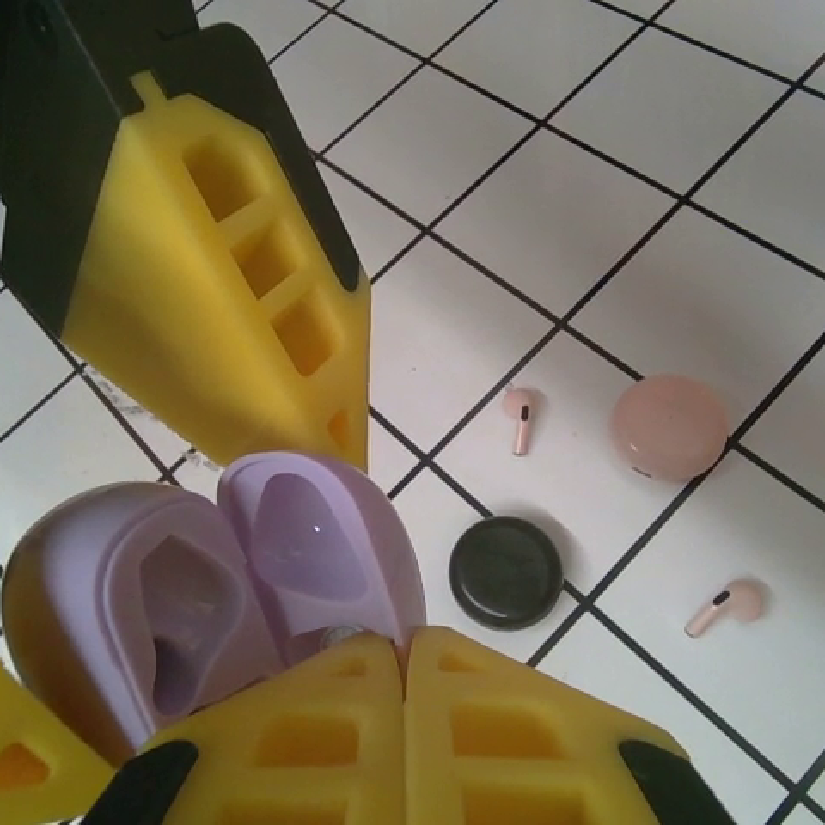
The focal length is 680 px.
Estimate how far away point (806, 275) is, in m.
0.333
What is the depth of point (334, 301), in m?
0.100
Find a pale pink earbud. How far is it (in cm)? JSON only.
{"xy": [739, 600], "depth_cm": 27.6}
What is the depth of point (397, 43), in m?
0.464
